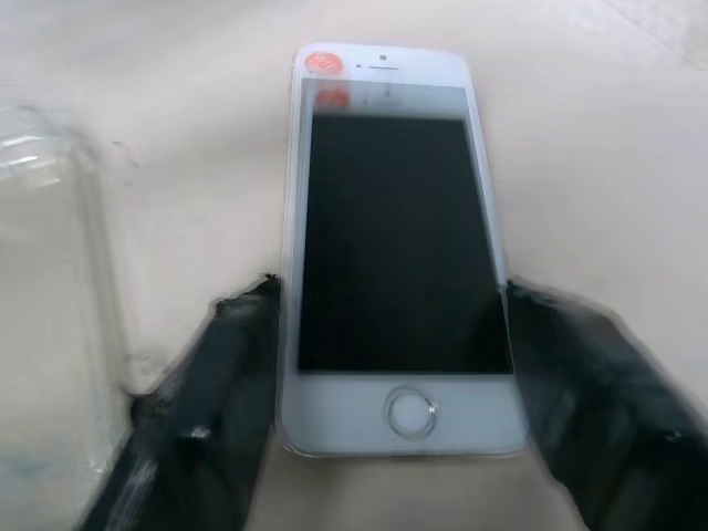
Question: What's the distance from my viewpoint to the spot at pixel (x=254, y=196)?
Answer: The distance from the camera to the spot at pixel (x=254, y=196) is 0.124 metres.

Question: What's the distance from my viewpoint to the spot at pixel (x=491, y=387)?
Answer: The distance from the camera to the spot at pixel (x=491, y=387) is 0.092 metres.

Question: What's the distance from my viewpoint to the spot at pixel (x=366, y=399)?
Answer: The distance from the camera to the spot at pixel (x=366, y=399) is 0.090 metres.

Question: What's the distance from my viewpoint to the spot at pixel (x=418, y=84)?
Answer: The distance from the camera to the spot at pixel (x=418, y=84) is 0.136 metres.

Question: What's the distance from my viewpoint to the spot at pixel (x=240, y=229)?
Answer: The distance from the camera to the spot at pixel (x=240, y=229) is 0.119 metres.

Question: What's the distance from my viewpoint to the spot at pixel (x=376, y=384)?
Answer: The distance from the camera to the spot at pixel (x=376, y=384) is 0.091 metres.

